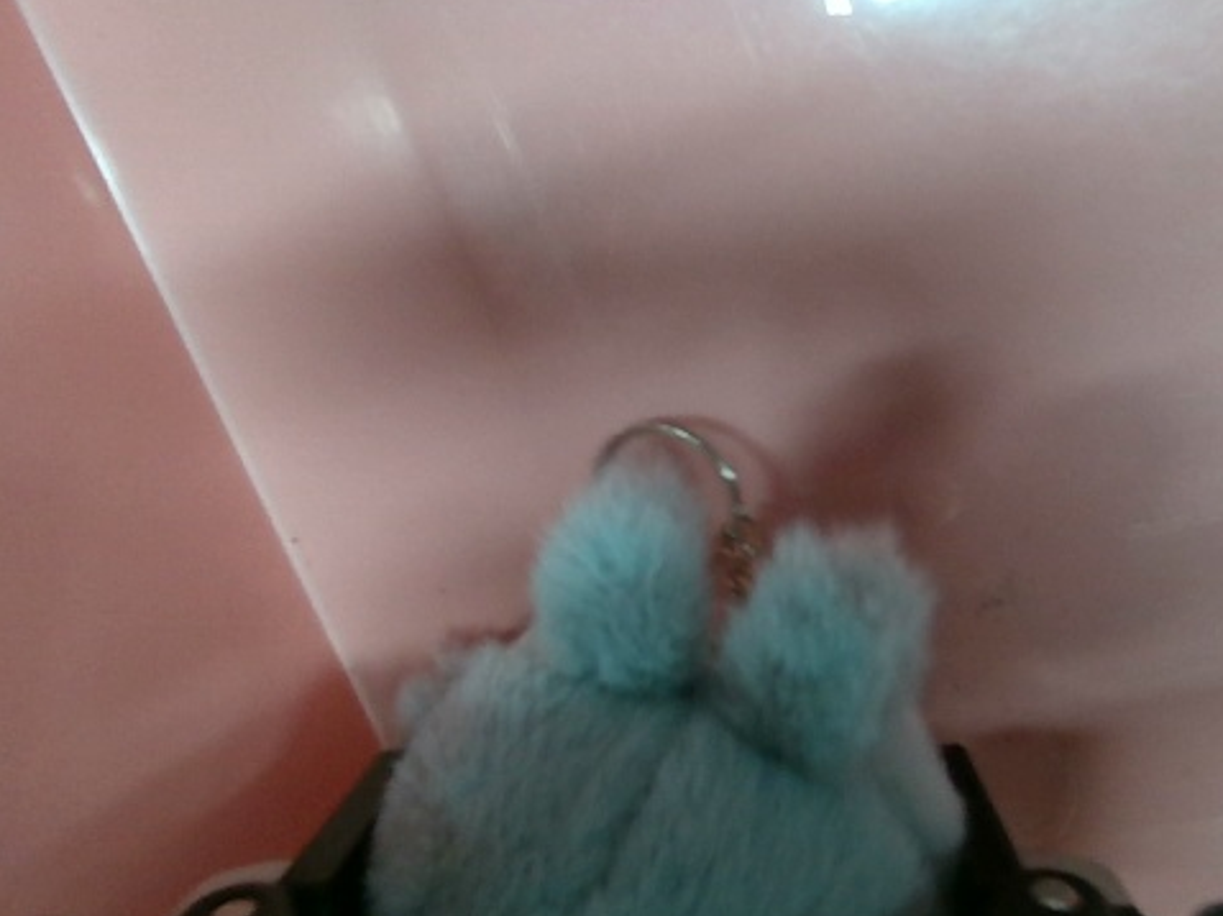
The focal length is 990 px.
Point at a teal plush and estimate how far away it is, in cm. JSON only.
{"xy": [666, 825], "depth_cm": 11.2}
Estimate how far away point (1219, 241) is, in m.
0.128
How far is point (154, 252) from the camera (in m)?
0.160
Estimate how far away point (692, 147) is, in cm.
13.7
